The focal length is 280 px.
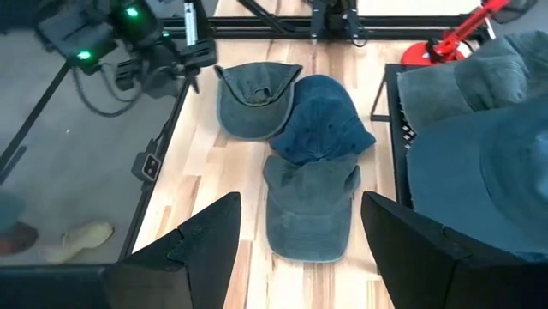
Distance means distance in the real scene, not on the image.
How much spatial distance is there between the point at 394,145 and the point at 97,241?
148.1cm

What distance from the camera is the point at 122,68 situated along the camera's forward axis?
1.535 feet

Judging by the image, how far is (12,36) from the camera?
2338 millimetres

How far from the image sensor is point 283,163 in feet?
1.737

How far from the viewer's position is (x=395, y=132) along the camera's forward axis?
414mm

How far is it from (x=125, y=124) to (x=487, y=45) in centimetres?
184.9

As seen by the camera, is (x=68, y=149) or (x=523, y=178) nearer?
(x=523, y=178)

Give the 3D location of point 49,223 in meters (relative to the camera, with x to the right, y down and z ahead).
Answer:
(-1.203, 0.357, 1.432)

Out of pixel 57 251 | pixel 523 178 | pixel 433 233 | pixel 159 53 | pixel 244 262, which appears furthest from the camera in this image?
pixel 57 251

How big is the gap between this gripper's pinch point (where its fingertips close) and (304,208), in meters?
0.365

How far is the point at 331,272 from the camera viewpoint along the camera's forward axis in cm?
46.8

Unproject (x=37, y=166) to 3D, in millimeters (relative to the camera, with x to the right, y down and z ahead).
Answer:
(-1433, 70, 1622)

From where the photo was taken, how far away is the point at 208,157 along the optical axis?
0.597 m

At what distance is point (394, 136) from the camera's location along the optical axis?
411 mm

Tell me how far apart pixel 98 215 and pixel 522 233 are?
167.6cm

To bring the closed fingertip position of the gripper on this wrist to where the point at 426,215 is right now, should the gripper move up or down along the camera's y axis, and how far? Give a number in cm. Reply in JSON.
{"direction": "down", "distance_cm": 4.9}

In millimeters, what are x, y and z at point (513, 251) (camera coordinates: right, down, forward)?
(239, 99, 281)

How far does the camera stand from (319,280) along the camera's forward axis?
46.3 centimetres

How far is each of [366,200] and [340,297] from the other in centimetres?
41.2

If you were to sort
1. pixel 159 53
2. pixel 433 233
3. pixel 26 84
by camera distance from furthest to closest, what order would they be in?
pixel 26 84 → pixel 159 53 → pixel 433 233

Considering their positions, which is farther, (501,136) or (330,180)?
(330,180)

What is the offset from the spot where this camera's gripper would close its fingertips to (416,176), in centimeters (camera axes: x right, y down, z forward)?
(14.6, 0.6, 20.7)

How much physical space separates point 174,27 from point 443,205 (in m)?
0.830

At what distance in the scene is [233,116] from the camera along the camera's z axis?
618mm

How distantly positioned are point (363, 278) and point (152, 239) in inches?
15.11

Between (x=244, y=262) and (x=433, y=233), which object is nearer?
(x=433, y=233)

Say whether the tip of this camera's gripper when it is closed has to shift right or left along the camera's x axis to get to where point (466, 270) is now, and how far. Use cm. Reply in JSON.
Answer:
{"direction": "right", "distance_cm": 2.7}
